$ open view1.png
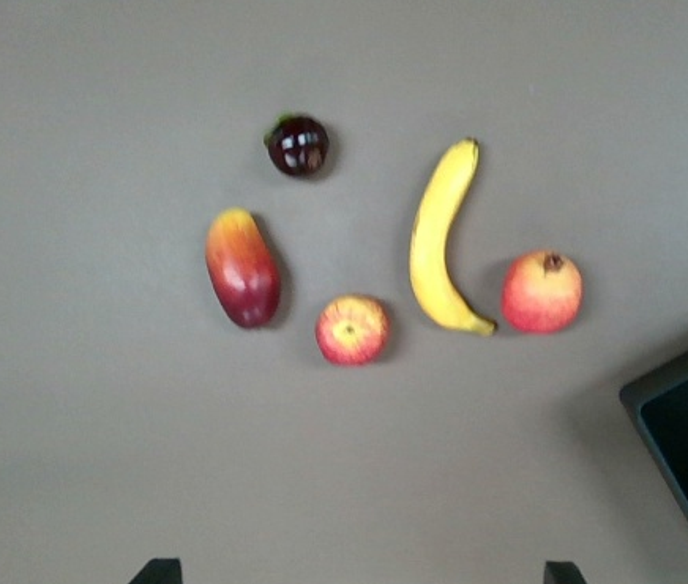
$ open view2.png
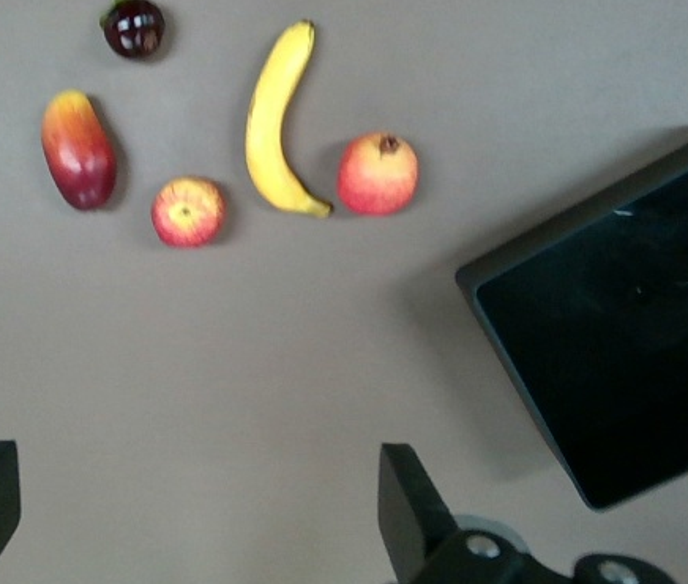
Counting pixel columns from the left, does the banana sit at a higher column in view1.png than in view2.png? Yes.
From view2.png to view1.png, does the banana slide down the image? Yes.
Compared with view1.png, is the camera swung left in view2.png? No.
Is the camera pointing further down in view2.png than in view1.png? Yes.
